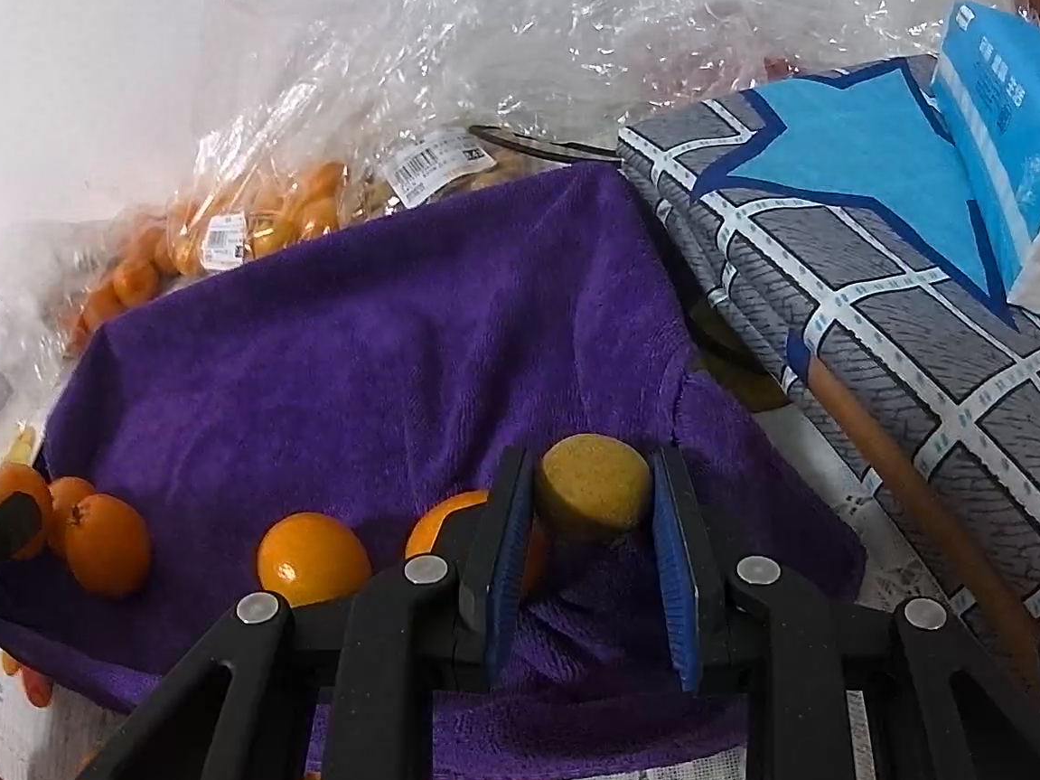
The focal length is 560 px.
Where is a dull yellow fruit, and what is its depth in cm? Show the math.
Location: (592, 486)
Edges: (594, 434), (594, 540)
Apparent span = 540 - 434 = 106 px
True span ≈ 2.2 cm
Depth = focal length × true span / apparent span = 560 × 2.2 / 106 = 11.6 cm
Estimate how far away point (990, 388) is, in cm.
10.3
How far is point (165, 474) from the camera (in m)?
0.195
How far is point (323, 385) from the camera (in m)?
0.215
